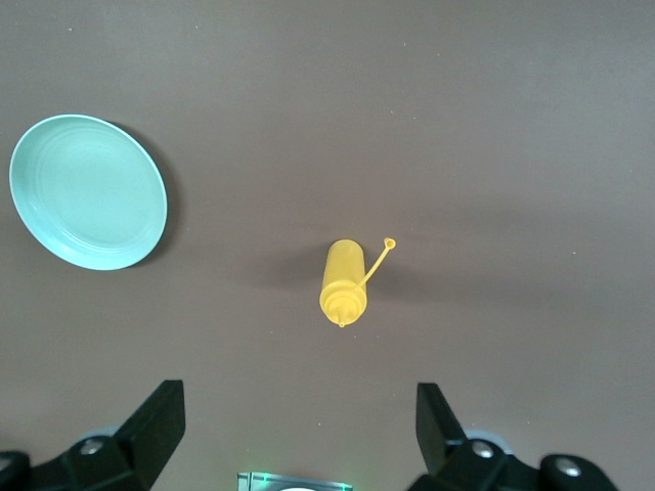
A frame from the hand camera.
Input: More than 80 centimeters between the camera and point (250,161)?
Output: no
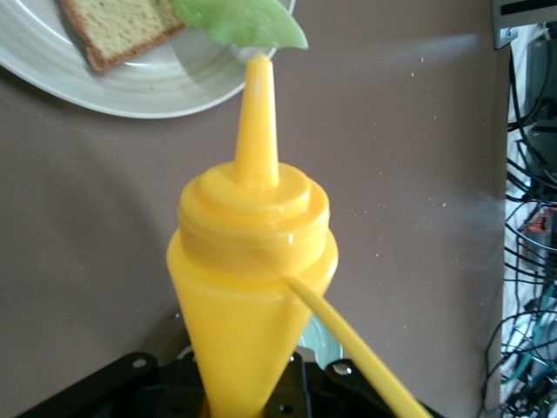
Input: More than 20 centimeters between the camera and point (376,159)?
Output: yes
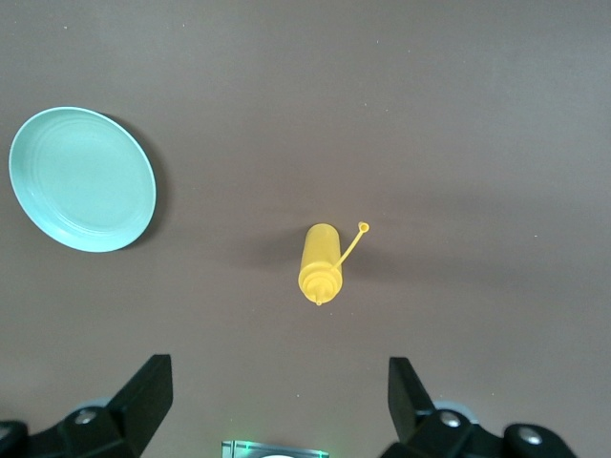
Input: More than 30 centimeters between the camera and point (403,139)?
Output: yes
